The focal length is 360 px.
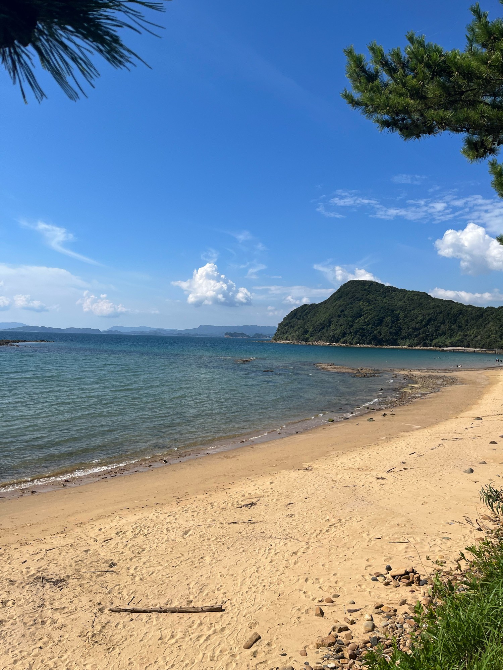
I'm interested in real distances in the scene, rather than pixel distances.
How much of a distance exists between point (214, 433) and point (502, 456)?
11.5m

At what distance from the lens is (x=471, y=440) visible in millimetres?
13445

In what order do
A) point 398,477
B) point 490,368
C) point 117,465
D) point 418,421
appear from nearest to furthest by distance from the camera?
1. point 398,477
2. point 117,465
3. point 418,421
4. point 490,368

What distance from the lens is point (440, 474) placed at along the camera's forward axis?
972 cm

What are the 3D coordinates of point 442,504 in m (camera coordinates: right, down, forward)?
(4.03, 3.57, 7.66)

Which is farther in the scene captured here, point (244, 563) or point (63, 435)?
point (63, 435)

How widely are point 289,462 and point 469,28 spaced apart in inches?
464

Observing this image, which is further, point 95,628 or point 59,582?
point 59,582

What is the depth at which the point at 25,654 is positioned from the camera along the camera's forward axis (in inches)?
170

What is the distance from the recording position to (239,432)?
59.0 ft

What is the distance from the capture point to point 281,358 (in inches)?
2992

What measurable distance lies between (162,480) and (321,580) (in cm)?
697

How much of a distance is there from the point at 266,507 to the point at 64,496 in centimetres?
575

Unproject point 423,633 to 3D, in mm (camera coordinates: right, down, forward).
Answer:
(1580, 2755, 3348)

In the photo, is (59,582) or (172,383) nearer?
(59,582)

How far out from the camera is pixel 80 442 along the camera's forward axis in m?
15.0

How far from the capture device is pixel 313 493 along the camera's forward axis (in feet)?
29.7

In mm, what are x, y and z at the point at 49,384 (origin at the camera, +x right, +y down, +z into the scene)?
(-15961, 3941, 28750)

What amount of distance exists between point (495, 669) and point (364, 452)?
427 inches

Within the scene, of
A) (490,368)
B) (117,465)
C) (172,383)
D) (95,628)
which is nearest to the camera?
(95,628)

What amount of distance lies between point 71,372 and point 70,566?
35.3m

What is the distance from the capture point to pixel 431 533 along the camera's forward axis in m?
6.37

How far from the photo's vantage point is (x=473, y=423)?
16.8 meters
